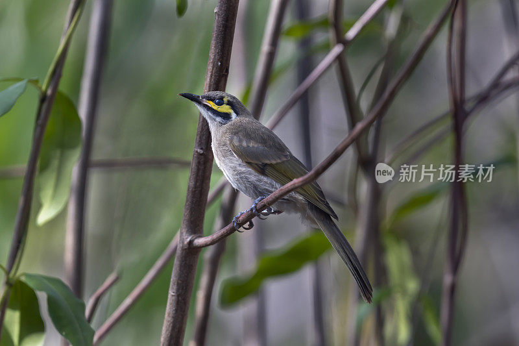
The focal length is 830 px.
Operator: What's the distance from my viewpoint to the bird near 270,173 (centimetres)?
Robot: 49.3 centimetres
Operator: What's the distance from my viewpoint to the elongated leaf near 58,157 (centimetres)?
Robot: 47.7 centimetres
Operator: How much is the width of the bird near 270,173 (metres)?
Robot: 0.050 metres
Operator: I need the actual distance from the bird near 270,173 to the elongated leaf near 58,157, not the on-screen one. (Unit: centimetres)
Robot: 12.3 centimetres
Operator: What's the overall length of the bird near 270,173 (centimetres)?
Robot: 16.3 centimetres
